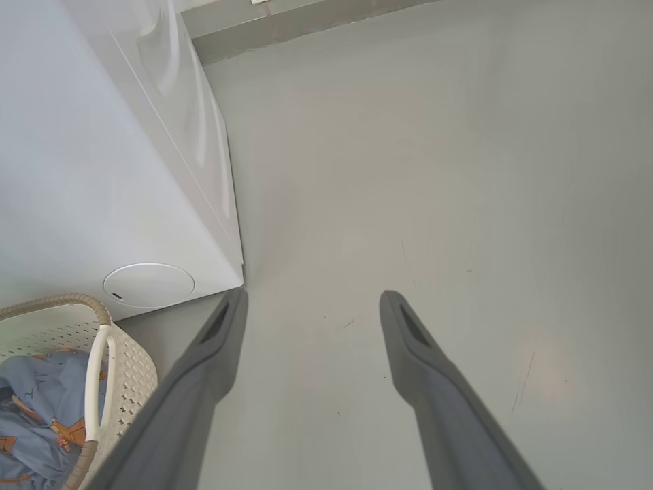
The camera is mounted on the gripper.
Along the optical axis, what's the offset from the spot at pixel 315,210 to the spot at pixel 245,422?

-162 mm

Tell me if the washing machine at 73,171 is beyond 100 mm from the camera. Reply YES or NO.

YES

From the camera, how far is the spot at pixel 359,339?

409 mm

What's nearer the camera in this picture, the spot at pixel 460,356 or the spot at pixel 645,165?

the spot at pixel 460,356

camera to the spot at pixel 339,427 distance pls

359 mm

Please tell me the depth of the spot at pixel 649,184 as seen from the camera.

487 mm

